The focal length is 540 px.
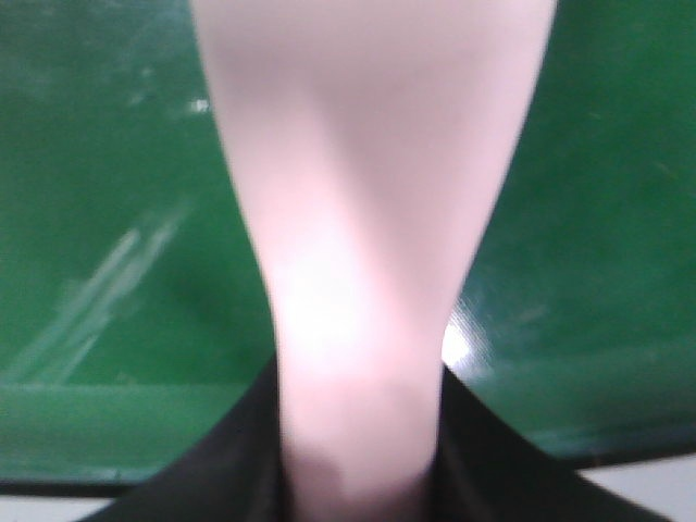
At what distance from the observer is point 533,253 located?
15.5 centimetres

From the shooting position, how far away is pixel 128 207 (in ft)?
0.480

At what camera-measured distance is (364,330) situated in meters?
0.083

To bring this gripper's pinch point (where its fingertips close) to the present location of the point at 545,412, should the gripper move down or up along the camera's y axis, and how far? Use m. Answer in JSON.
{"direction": "down", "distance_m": 0.028}

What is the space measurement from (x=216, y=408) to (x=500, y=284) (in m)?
0.103

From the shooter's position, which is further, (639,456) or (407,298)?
(639,456)

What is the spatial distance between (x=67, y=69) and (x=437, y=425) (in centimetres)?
11.6

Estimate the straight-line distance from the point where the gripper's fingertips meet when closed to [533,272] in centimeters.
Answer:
6.9

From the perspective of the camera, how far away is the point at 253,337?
16.9cm

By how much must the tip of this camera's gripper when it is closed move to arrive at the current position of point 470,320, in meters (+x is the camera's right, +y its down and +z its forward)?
(0.038, -0.006, 0.046)

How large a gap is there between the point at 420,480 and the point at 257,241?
42 mm

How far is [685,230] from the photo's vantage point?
152 millimetres

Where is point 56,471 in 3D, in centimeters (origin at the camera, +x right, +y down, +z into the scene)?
(-10.5, 8.2, 19.5)

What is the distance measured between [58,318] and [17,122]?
60mm

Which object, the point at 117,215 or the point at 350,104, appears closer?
the point at 350,104

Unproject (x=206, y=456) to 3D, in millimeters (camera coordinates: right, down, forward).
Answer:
(-19, 29, 74)

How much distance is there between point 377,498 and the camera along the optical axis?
83 mm

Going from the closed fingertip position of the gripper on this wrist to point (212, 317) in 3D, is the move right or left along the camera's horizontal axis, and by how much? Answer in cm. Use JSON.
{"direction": "left", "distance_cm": 4.1}

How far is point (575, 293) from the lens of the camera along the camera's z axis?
16.2cm

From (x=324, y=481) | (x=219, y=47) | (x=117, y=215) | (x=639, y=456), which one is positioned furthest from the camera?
(x=639, y=456)

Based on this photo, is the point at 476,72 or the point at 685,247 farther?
the point at 685,247

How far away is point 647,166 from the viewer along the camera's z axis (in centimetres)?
14.3

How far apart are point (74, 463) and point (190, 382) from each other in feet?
0.195

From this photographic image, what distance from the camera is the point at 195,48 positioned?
126 mm

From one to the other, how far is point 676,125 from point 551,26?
0.044 metres

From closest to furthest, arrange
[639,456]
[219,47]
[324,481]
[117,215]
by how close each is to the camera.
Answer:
[324,481] < [219,47] < [117,215] < [639,456]

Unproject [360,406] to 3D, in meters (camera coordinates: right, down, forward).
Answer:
(0.002, 0.026, 0.087)
